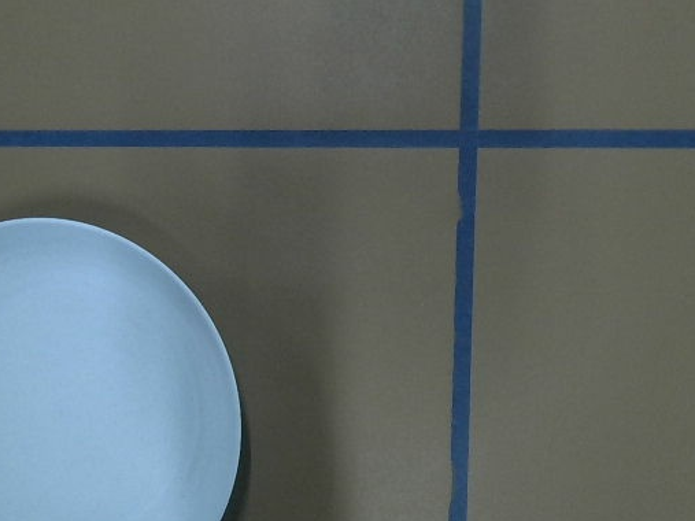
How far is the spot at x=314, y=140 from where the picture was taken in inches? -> Approximately 14.4 inches.
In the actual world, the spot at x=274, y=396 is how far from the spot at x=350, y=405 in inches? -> Approximately 1.7 inches.
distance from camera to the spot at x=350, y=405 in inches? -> Approximately 14.2 inches.
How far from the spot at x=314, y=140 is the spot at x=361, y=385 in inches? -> Approximately 5.6 inches.
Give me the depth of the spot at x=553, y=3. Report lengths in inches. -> Approximately 14.2 inches.
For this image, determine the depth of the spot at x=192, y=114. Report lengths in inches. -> Approximately 14.5 inches.
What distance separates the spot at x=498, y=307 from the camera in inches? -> Approximately 14.1 inches.
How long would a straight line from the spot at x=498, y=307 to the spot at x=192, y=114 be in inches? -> Approximately 8.2 inches.
